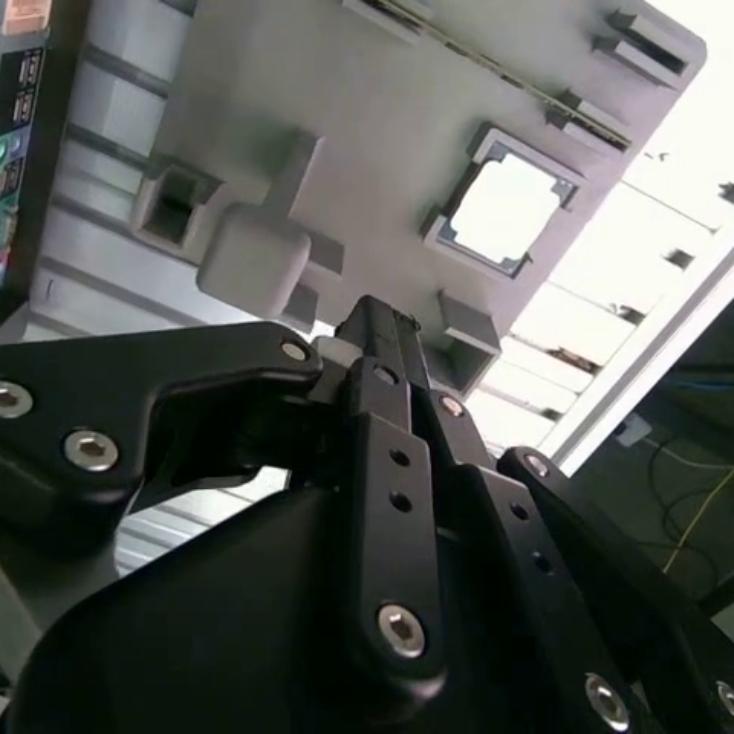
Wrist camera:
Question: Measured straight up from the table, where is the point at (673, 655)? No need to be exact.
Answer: 263 millimetres

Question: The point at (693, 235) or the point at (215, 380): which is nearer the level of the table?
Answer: the point at (693, 235)

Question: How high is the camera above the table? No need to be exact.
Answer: 312 millimetres

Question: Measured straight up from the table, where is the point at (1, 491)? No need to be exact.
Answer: 264 millimetres

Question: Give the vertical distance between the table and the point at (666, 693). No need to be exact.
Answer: 267 millimetres

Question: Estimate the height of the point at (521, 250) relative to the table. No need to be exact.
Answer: 19 millimetres

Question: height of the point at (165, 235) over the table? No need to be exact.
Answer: 34 millimetres

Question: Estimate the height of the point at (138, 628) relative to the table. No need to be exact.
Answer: 277 millimetres

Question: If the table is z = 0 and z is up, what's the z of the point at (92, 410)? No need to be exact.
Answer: 251 millimetres

